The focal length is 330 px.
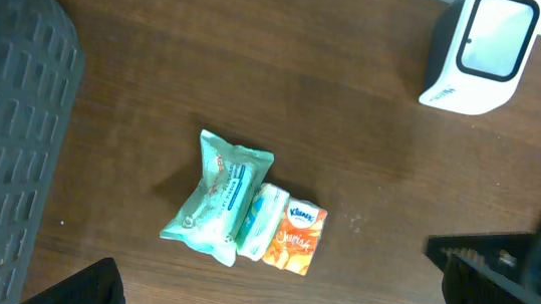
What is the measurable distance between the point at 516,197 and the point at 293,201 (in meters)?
0.299

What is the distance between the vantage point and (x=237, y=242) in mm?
333

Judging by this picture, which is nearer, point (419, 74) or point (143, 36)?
point (143, 36)

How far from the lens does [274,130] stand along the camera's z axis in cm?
38.2

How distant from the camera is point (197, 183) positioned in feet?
1.209

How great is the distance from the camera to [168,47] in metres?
0.379

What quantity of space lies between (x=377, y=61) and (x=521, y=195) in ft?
0.840

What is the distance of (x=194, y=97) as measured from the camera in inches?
14.83

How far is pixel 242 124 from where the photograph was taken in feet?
1.243

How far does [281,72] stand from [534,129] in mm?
344

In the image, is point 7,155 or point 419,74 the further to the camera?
point 419,74

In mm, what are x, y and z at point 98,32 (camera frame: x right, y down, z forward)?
(-191, -133, 373)

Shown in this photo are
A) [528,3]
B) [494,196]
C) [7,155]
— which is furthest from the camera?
[494,196]

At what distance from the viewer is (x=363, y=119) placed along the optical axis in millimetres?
393

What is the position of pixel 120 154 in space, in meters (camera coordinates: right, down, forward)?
(-0.163, 0.002, 0.364)

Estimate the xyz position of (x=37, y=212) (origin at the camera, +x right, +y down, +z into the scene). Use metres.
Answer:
(-0.236, 0.061, 0.338)

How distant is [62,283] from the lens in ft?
0.251

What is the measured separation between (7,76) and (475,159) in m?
0.480

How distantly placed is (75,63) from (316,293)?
1.180 feet

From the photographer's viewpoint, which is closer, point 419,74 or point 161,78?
point 161,78

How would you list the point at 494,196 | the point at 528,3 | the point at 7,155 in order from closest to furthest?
the point at 7,155 < the point at 528,3 < the point at 494,196

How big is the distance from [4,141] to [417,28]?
1.454 feet

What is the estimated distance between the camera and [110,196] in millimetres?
359
